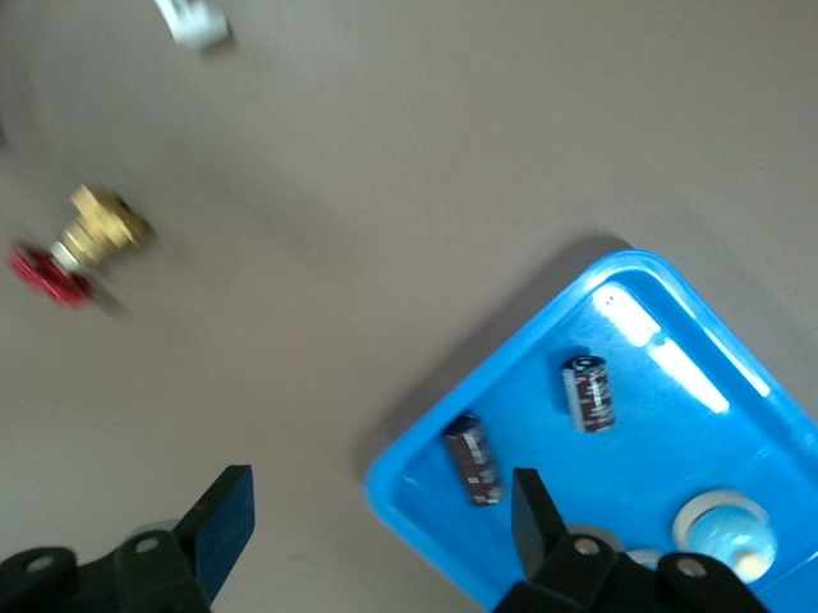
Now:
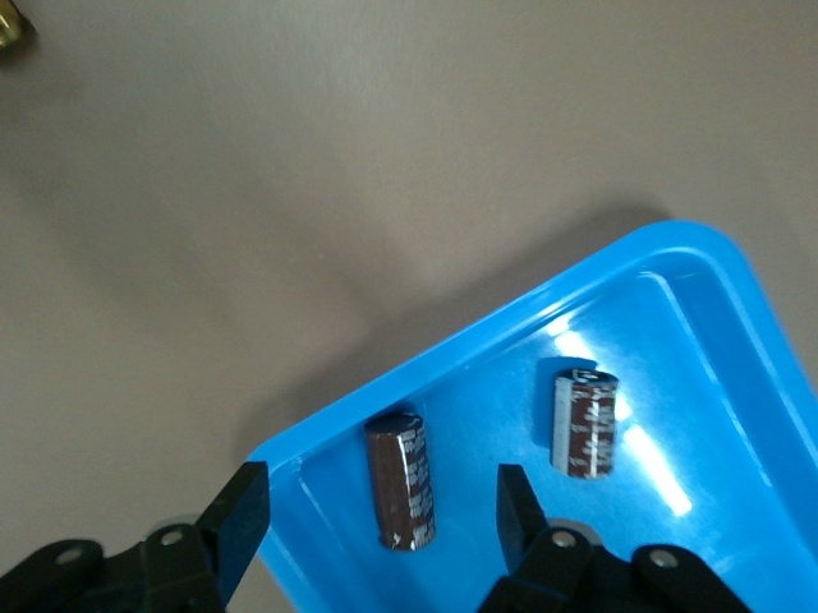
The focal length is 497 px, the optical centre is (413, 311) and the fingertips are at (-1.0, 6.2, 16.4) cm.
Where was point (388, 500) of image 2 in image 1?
[467, 476]
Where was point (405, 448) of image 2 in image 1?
[471, 442]
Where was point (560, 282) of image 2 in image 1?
[551, 309]
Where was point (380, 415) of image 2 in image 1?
[449, 422]
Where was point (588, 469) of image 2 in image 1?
[597, 426]
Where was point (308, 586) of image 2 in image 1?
[429, 543]
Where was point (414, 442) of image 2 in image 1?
[475, 436]
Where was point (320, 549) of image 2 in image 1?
[429, 517]
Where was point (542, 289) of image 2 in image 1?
[541, 314]
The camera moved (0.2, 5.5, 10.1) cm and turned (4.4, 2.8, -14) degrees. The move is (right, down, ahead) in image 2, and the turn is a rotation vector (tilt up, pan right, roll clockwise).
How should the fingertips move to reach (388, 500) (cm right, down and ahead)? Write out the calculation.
Same point in image 1: (467, 476)
Lens distortion: small
Corrected for the turn = (467, 476) rotated by (-4.4, -2.8, 14) degrees = (397, 524)
Parallax in y = 524 - 500 = 24 px
Pixels from centre = 524 - 311 = 213 px
Depth = (focal length · move down - pixels from centre · move ahead) / parallax = (497 · 5.5 - 213 · 10.1) / 24 = (2733.5 - 2151.3) / 24 = 582.2 / 24 = 24.3 cm
Right of the camera = (x - centre x) · depth / focal length = (388 - 413) · 24.3 / 497 = -1.2 cm
Down from the camera = (y - centre y) · depth / focal length = (500 - 311) · 24.3 / 497 = 9.2 cm
Offset = (right, down, depth) - fingertips = (-1.2, 9.2, 24.3) - (-1.0, 6.2, 16.4) = (-0.2, 3.0, 7.9) cm
Between the fingers? no
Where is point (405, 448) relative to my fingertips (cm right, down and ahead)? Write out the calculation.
Same point in image 1: (471, 442)
Lens distortion: small
Corrected for the turn = (471, 442) rotated by (-4.4, -2.8, 14) degrees = (409, 490)
Parallax in y = 490 - 448 = 42 px
Pixels from centre = 490 - 311 = 179 px
Depth = (focal length · move down - pixels from centre · move ahead) / parallax = (497 · 5.5 - 179 · 10.1) / 42 = (2733.5 - 1807.9) / 42 = 925.6 / 42 = 22.0 cm
Right of the camera = (x - centre x) · depth / focal length = (405 - 413) · 22.0 / 497 = -0.4 cm
Down from the camera = (y - centre y) · depth / focal length = (448 - 311) · 22.0 / 497 = 6.1 cm
Offset = (right, down, depth) - fingertips = (-0.4, 6.1, 22.0) - (-1.0, 6.2, 16.4) = (0.6, -0.1, 5.6) cm
Between the fingers? no
